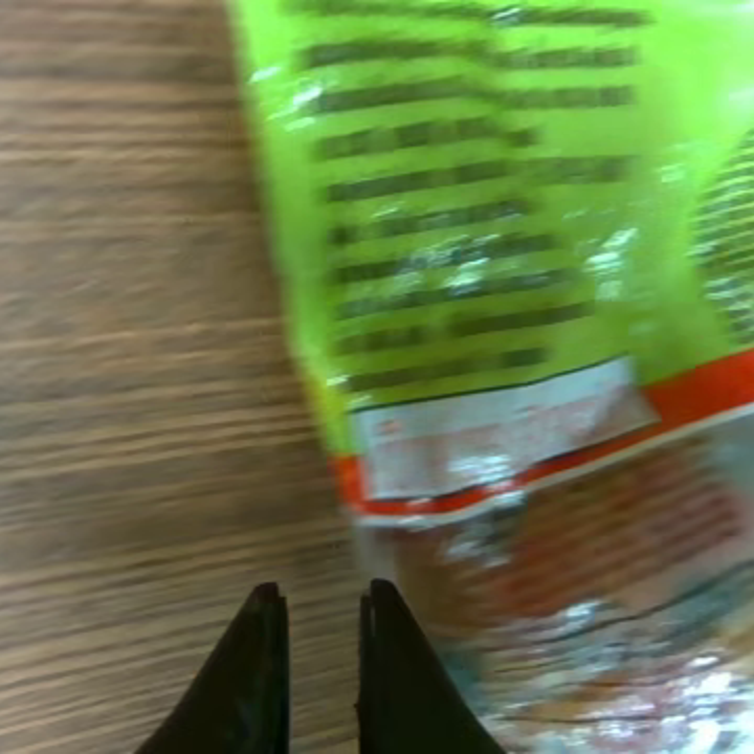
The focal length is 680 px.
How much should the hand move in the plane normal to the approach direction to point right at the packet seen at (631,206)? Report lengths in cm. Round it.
right by 4 centimeters, up by 5 centimeters

